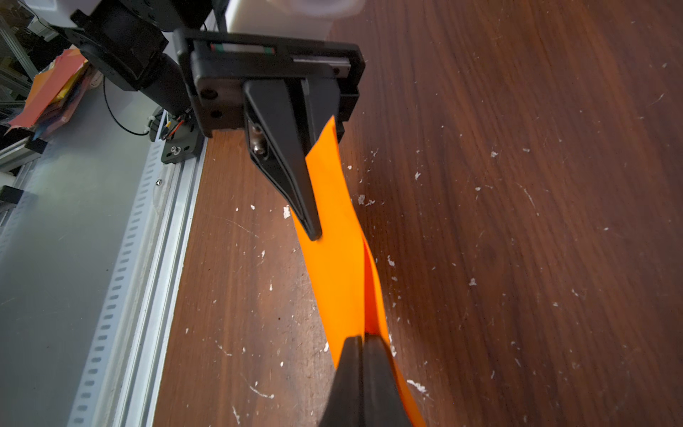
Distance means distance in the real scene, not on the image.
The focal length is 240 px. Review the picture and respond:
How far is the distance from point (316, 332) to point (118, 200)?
0.411 m

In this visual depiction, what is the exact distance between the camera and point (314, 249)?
5.17 inches

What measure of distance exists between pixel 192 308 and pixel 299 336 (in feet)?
0.454

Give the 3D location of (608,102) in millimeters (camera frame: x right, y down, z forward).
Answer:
(204, -83, 190)

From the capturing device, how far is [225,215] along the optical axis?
0.953 feet

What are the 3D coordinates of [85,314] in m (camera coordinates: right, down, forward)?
(-0.358, 0.125, 0.321)

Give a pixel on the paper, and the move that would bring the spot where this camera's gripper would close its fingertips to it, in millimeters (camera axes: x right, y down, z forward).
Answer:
(339,259), offset (-6, -32, 10)

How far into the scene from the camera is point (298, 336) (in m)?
0.212

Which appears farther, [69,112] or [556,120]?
[69,112]

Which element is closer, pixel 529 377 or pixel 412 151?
pixel 529 377

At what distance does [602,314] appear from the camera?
0.496ft

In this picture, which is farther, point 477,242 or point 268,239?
point 268,239

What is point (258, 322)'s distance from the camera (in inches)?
9.02

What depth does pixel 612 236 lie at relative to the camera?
0.533 ft

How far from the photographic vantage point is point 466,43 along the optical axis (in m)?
0.256

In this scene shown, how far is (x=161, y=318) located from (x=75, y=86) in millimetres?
657

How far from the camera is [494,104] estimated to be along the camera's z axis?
222mm

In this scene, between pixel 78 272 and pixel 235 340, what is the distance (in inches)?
12.70
